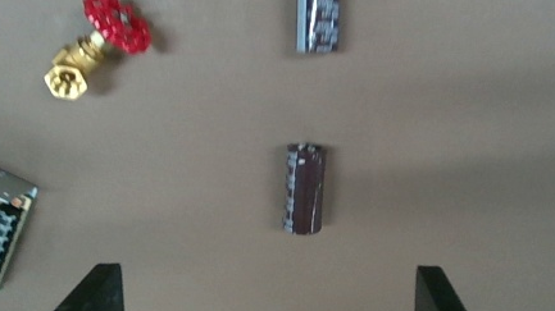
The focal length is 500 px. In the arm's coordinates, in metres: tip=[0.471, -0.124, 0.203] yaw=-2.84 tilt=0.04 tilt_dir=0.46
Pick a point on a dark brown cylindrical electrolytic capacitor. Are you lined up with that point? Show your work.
Dark brown cylindrical electrolytic capacitor: pixel (305, 158)
Where the gripper would land: (295, 169)
Offset right in the picture: about 0.006 m
Offset up in the picture: about 0.007 m
Picture right, in the arm's axes = (cos(yaw), sin(yaw)) = (cos(-2.84), sin(-2.84)) = (-0.955, -0.297)
Picture up, in the arm's axes = (-sin(yaw), cos(yaw)) = (0.297, -0.955)
Move = offset right * picture right + offset up * picture up = 0.006 * (-0.955, -0.297) + 0.007 * (0.297, -0.955) = (-0.004, -0.008) m
Target = tip + move = (0.471, -0.124) + (-0.004, -0.008) = (0.467, -0.132) m
Length of the move = sqrt((-0.004)^2 + (-0.008)^2) = 0.009 m
Lined up (within 0.02 m)? 0.009 < 0.02, so yes
